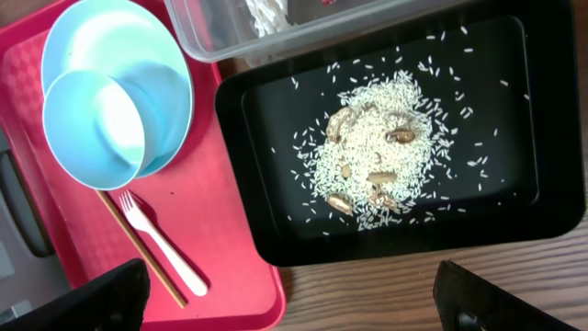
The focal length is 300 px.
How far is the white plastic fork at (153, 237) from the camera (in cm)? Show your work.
Physical size ≈ 15.6 cm
Edge pixels: (120, 197), (202, 295)
Size in the image = √((202 − 120)² + (295 − 197)²) = 128 px
Depth = focal length × physical size ÷ size in the image = 300 × 15.6 ÷ 128 = 36.6 cm
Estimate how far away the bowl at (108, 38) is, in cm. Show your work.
Physical size ≈ 17.4 cm
Edge pixels: (57, 18), (188, 132)
Size in the image = √((188 − 57)² + (132 − 18)²) = 174 px
Depth = focal length × physical size ÷ size in the image = 300 × 17.4 ÷ 174 = 30.0 cm
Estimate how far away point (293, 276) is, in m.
0.338
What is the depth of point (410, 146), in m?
0.269
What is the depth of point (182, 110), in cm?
30.8
